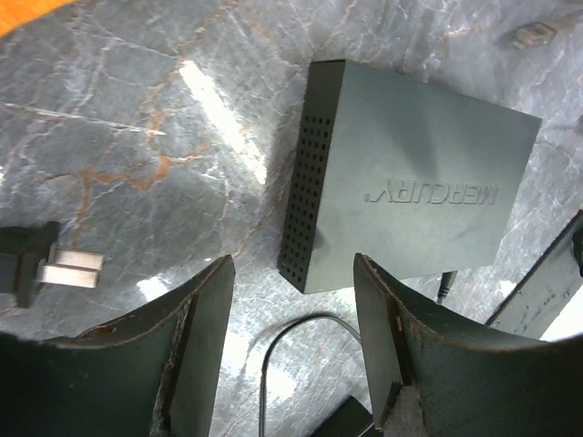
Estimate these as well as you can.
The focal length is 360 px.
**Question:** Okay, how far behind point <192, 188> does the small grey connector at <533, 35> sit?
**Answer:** ~8.3 centimeters

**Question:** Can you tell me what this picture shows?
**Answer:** A black gripper hovers over a marbled grey surface holding a dark box embossed with "MERCURY", a thin black cable and a few other objects.

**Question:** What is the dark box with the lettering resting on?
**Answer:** The box is resting on a grey marbled surface.

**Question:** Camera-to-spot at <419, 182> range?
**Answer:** ~17.8 centimeters

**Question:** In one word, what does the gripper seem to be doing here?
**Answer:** Grasping

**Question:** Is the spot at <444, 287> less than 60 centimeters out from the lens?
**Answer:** yes

